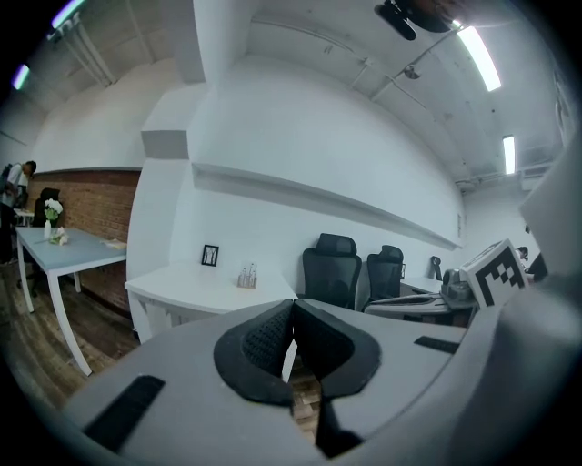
* **the spot at pixel (324, 147) camera range:** 1.040 metres
* **the spot at pixel (342, 128) camera range:** 1.109 metres
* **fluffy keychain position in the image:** Not in this picture
* **the holder near (246, 275) observed depth:** 0.702 metres
